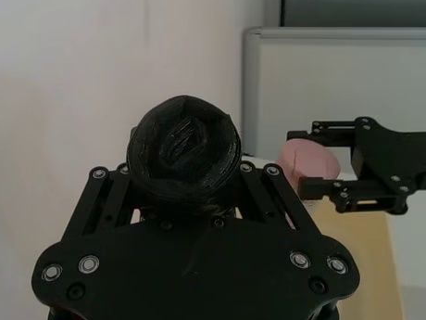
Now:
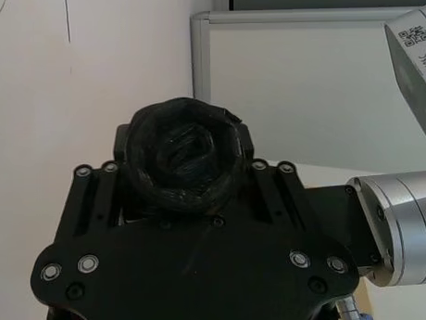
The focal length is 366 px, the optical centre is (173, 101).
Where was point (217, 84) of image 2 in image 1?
[264, 96]
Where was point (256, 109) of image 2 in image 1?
[302, 122]
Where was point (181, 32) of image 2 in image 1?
[233, 45]
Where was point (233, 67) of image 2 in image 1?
[281, 80]
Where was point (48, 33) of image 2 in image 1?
[131, 35]
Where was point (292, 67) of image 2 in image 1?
[338, 82]
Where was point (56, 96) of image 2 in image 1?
[132, 86]
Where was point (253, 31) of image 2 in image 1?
[301, 46]
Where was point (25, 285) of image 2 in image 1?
hidden
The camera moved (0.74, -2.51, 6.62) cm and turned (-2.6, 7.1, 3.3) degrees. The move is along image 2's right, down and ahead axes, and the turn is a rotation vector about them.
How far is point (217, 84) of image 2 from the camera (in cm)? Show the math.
In image 1: (264, 96)
Lens distortion: small
Corrected for the turn = (264, 96) rotated by (2.6, -7.1, -3.3) degrees = (216, 76)
Shift in y = 76 − 84 = -8 px, too small to triangulate
Depth ≈ 81.8 cm
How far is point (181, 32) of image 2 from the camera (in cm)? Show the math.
In image 1: (233, 45)
Lens distortion: small
Corrected for the turn = (233, 45) rotated by (2.6, -7.1, -3.3) degrees = (184, 27)
Shift in y = 27 − 32 = -5 px, too small to triangulate
Depth ≈ 75.6 cm
